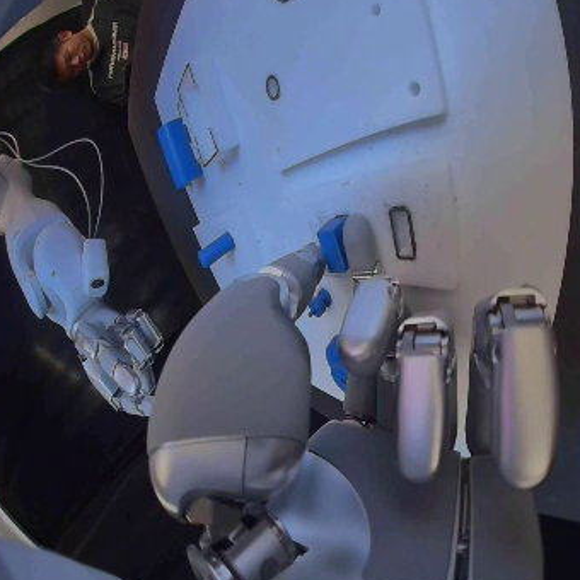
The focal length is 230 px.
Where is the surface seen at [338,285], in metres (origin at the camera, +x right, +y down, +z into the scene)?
(0.037, -0.003, 0.173)

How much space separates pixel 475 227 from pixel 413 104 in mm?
53

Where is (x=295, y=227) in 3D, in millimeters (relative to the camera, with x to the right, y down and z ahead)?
(4, -36, 166)

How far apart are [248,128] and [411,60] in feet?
0.411

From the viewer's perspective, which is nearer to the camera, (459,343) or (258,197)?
(459,343)

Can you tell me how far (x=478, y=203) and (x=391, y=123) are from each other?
0.049 metres

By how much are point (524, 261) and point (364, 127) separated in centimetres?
9.2

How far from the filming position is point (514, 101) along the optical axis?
1.89 inches

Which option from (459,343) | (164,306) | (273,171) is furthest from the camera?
(164,306)

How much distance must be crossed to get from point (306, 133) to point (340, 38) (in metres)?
0.046

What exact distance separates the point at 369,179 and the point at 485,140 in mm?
57

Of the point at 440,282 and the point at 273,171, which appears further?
the point at 273,171

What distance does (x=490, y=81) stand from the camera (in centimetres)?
5.2

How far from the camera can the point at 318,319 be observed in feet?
0.714

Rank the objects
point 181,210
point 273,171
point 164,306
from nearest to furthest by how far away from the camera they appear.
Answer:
point 273,171 → point 181,210 → point 164,306

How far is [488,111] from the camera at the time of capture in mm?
57

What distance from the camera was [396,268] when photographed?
11.8 centimetres

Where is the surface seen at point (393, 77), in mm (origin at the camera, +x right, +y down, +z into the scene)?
(39, -72, 74)

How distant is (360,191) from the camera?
112mm

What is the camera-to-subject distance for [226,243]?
235 millimetres

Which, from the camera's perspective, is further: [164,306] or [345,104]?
[164,306]

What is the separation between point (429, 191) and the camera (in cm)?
8.7

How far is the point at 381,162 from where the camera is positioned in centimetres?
10.2
